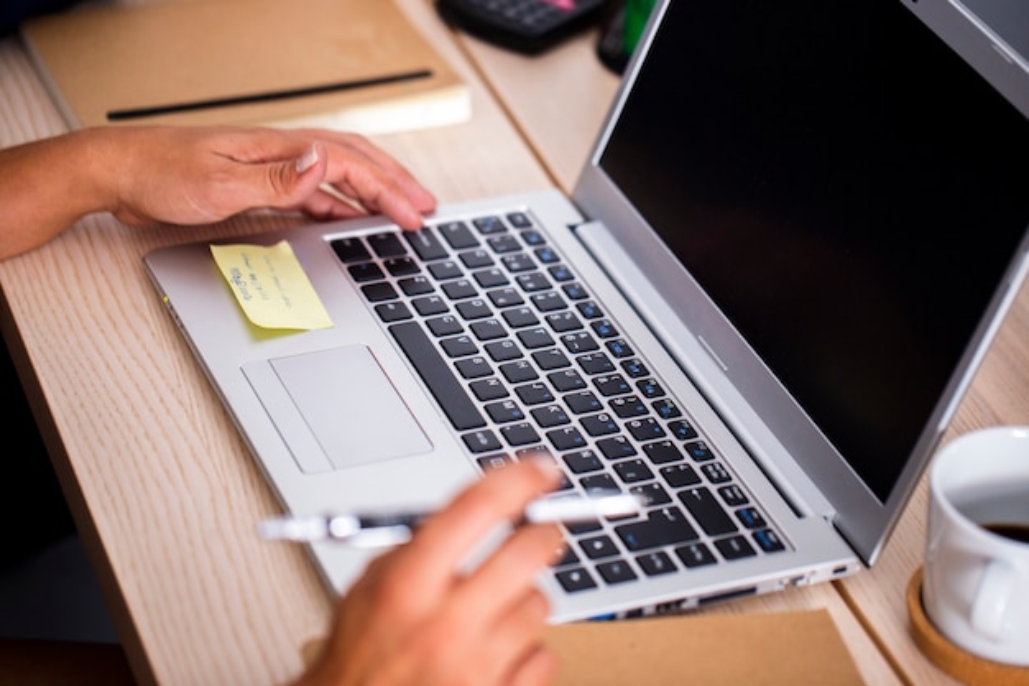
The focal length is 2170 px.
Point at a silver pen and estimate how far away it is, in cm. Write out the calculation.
Location: (410, 520)
Opposite edges: (262, 533), (640, 504)
Span in the image = √((640 - 262)² + (533 - 504)²) = 379 px
Physical span ≈ 15.8 cm
Distance from the camera = focal length × physical span / span in the image = 2170 × 15.8 / 379 = 90.5 cm
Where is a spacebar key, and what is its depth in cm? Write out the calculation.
Location: (438, 375)
Opposite edges: (400, 323), (475, 428)
Span in the image = √((475 - 400)² + (428 - 323)²) = 129 px
Physical span ≈ 6.1 cm
Distance from the camera = focal length × physical span / span in the image = 2170 × 6.1 / 129 = 102.6 cm
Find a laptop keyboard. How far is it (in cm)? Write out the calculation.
Location: (554, 392)
Opposite edges: (373, 234), (735, 560)
Span in the image = √((735 - 373)² + (560 - 234)²) = 487 px
Physical span ≈ 22.9 cm
Distance from the camera = focal length × physical span / span in the image = 2170 × 22.9 / 487 = 102.0 cm
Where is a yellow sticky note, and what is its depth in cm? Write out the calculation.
Location: (272, 287)
Opposite edges: (212, 245), (326, 328)
Span in the image = √((326 - 212)² + (328 - 245)²) = 141 px
Physical span ≈ 6.9 cm
Distance from the camera = focal length × physical span / span in the image = 2170 × 6.9 / 141 = 106.2 cm
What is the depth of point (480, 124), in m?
1.238
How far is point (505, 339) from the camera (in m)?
1.046
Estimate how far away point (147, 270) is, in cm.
107.6
